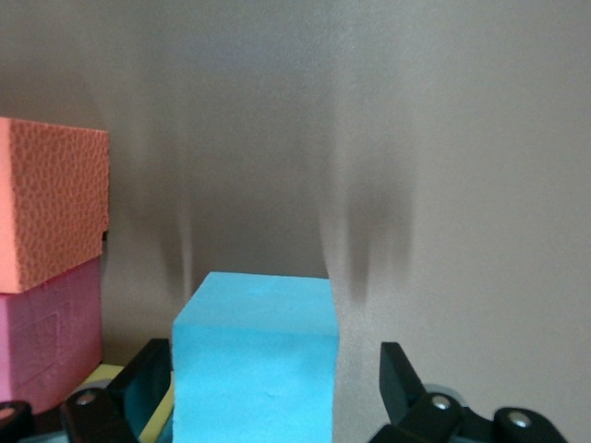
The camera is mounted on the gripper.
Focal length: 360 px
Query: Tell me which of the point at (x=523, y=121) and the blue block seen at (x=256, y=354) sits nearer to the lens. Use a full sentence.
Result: In the depth comparison of the point at (x=523, y=121) and the blue block seen at (x=256, y=354), the closer one is the blue block seen at (x=256, y=354).
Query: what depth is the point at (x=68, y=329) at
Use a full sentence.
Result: In this image, the depth of the point at (x=68, y=329) is roughly 15.9cm.
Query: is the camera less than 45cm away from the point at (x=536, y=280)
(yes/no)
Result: yes
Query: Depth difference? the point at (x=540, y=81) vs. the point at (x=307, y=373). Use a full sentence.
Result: How much farther the point at (x=540, y=81) is than the point at (x=307, y=373) from the camera: 3.8cm.
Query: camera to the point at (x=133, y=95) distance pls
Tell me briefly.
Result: Measured from the camera, the point at (x=133, y=95) is 16.5cm away.
